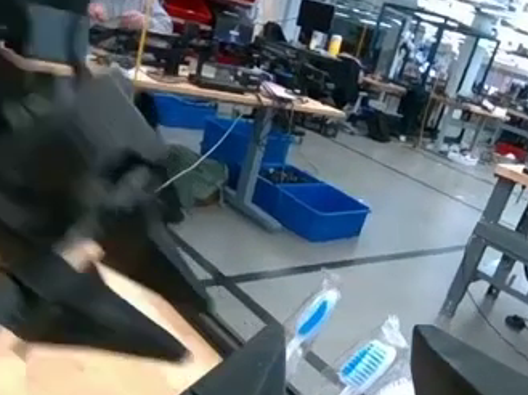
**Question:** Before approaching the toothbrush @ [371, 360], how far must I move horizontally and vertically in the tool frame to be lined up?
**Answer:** Move the gripper 2.7 centimetres to the right and 8.8 centimetres down.

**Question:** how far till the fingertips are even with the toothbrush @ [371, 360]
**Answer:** Still 13.4 centimetres.

